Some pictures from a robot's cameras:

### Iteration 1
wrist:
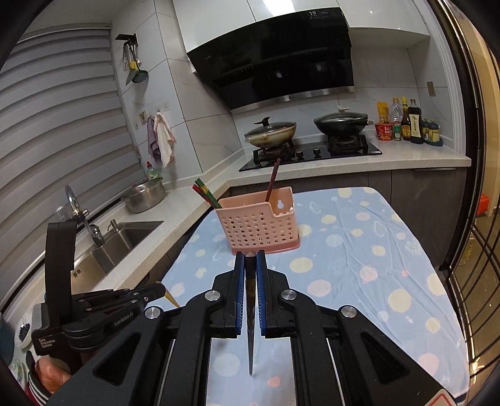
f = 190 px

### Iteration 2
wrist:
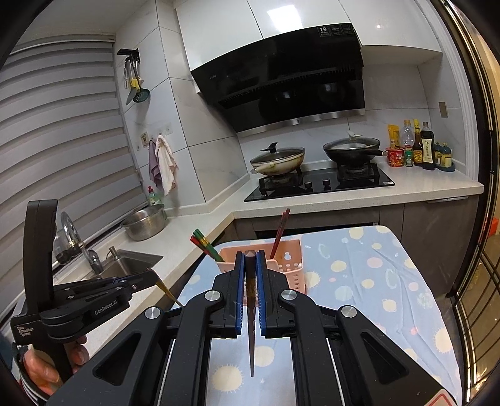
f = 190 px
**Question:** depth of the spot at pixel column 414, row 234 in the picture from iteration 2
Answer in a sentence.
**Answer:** Looking through the camera, the spot at pixel column 414, row 234 in the picture from iteration 2 is about 0.646 meters away.

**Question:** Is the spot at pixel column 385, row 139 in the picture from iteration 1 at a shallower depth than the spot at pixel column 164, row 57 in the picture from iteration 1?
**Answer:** no

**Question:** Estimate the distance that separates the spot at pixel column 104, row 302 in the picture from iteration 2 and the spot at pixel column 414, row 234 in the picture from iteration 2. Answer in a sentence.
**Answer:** The spot at pixel column 104, row 302 in the picture from iteration 2 and the spot at pixel column 414, row 234 in the picture from iteration 2 sit about 1.014 meters from each other.

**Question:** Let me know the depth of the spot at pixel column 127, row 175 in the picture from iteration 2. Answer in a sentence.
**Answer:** From the look of it, the spot at pixel column 127, row 175 in the picture from iteration 2 is 1.016 meters from the camera.

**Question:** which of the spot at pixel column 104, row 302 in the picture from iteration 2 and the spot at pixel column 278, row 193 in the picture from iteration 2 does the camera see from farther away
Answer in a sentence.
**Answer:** Looking at the spot at pixel column 104, row 302 in the picture from iteration 2 and the spot at pixel column 278, row 193 in the picture from iteration 2, the one further back is the spot at pixel column 278, row 193 in the picture from iteration 2.

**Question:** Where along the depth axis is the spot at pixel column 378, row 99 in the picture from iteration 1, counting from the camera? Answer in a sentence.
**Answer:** The range from the camera to the spot at pixel column 378, row 99 in the picture from iteration 1 is 0.948 meters.

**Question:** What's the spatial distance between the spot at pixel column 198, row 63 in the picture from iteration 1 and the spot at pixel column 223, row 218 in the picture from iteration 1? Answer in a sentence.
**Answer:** The segment joining the spot at pixel column 198, row 63 in the picture from iteration 1 and the spot at pixel column 223, row 218 in the picture from iteration 1 has a length of 1.008 meters.

